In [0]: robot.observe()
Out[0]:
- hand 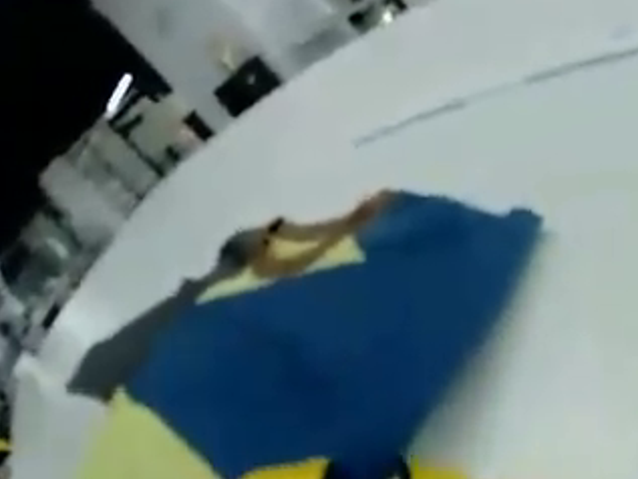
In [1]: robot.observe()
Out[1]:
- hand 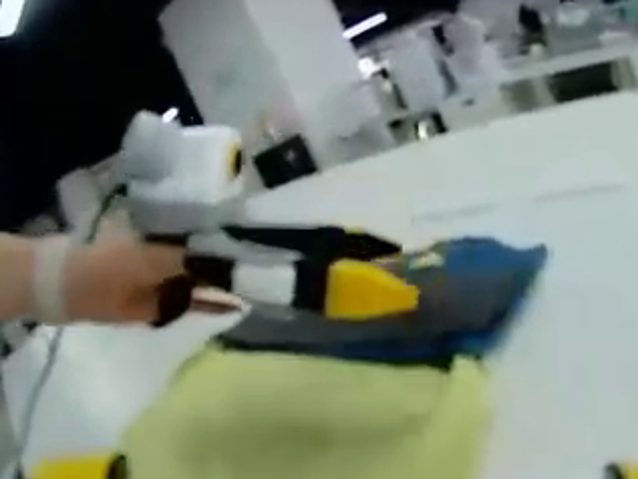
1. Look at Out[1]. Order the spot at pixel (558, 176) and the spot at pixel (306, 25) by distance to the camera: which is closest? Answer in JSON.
{"estimate": "spot at pixel (558, 176)"}
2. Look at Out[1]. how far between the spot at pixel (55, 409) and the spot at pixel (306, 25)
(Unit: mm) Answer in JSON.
{"estimate_mm": 3160}
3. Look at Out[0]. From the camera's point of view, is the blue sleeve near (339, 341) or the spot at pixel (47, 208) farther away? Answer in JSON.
{"estimate": "spot at pixel (47, 208)"}
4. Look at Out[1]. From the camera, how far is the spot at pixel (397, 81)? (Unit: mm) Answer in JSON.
{"estimate_mm": 2483}
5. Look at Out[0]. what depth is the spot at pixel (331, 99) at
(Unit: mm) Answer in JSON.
{"estimate_mm": 615}
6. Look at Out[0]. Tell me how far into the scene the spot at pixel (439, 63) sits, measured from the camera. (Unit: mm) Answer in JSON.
{"estimate_mm": 415}
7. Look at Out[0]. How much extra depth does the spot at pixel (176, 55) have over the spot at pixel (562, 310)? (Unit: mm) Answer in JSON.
{"estimate_mm": 2639}
